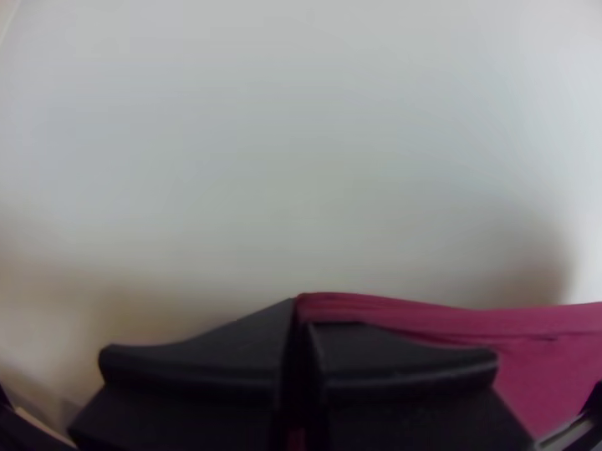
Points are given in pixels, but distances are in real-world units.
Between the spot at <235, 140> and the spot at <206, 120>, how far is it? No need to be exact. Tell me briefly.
Just about 35 mm.

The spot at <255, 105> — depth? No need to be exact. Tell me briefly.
246 mm from the camera.

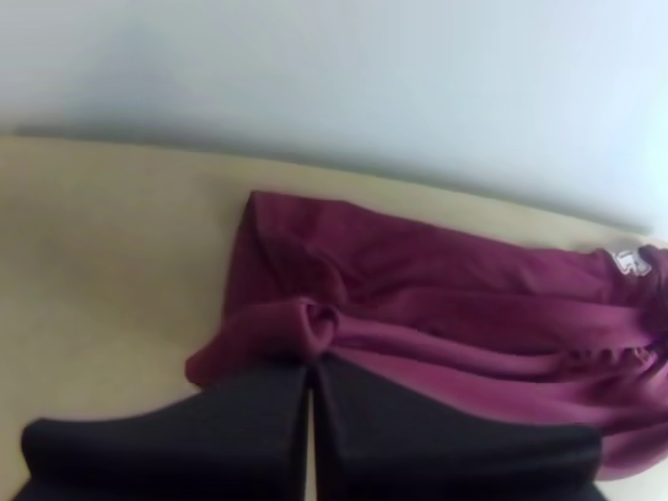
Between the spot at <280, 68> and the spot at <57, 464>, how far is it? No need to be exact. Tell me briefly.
Just about 451 mm.

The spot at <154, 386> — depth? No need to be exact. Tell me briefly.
237 mm from the camera.

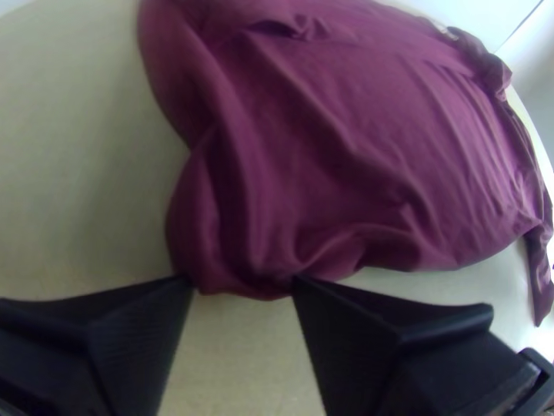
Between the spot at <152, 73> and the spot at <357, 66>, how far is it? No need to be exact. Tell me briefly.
Just about 162 mm.

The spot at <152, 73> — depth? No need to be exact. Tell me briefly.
143 mm from the camera.

